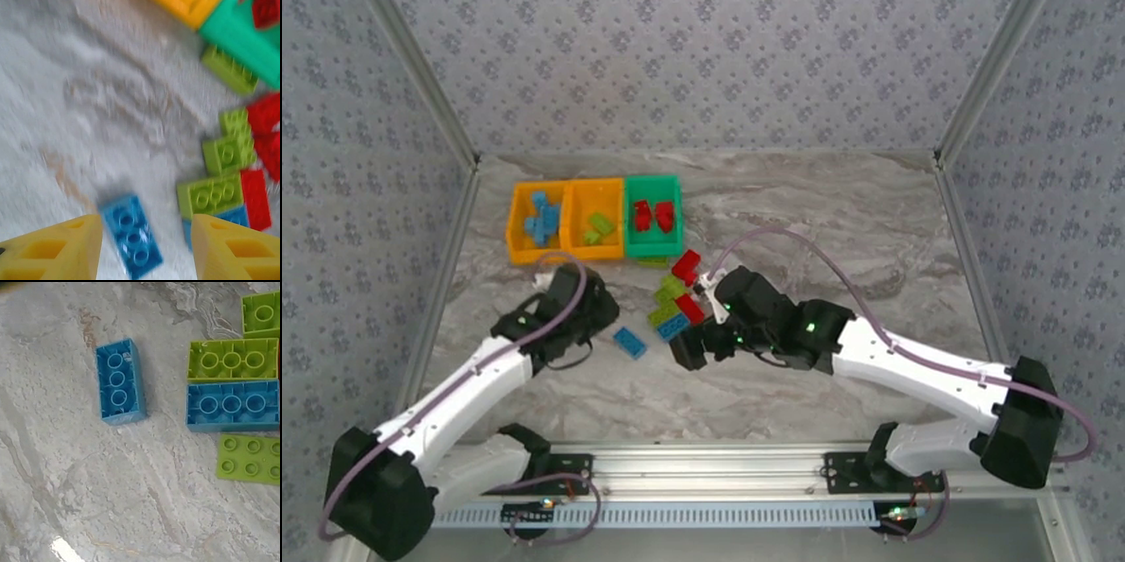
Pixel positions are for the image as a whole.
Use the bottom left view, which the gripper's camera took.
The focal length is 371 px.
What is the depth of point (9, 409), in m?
0.345
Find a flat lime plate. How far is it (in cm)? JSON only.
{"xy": [267, 460], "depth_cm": 25.2}
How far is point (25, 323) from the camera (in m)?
0.367
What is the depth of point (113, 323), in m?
0.333
